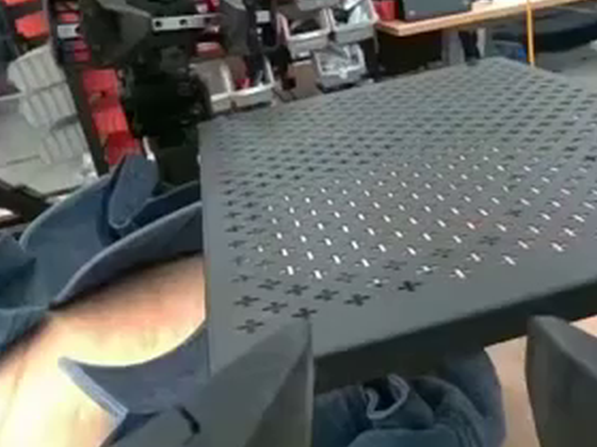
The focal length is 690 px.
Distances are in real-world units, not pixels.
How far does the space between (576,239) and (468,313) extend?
0.06 meters

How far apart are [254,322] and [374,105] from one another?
0.841 ft

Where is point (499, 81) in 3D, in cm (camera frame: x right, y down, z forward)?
(12.6, -8.9, 42.1)

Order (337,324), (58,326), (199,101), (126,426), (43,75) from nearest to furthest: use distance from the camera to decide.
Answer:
(337,324) → (126,426) → (58,326) → (199,101) → (43,75)

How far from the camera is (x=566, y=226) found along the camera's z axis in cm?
22.4

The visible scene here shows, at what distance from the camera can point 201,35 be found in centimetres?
56.9

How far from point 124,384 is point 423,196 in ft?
0.75

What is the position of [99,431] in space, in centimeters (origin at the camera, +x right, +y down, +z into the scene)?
(-11.6, 12.2, 41.2)

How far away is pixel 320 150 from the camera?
358 mm

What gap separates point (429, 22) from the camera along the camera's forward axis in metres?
2.40

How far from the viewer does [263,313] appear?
0.681ft

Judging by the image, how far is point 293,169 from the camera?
1.113 ft

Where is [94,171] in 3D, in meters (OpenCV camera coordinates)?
(-0.819, -0.212, 2.860)

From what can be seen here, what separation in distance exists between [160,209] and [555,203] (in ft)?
1.54

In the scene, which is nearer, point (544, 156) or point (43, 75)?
point (544, 156)

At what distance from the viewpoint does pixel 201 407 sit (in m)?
0.07

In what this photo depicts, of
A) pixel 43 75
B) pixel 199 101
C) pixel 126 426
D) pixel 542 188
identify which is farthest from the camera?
pixel 43 75

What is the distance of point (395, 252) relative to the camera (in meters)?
0.23

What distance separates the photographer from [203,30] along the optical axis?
0.57 metres

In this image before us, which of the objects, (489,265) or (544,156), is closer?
(489,265)

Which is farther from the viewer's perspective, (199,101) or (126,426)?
(199,101)

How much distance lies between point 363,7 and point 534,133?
2205 millimetres

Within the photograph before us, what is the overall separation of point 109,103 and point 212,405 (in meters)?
2.77
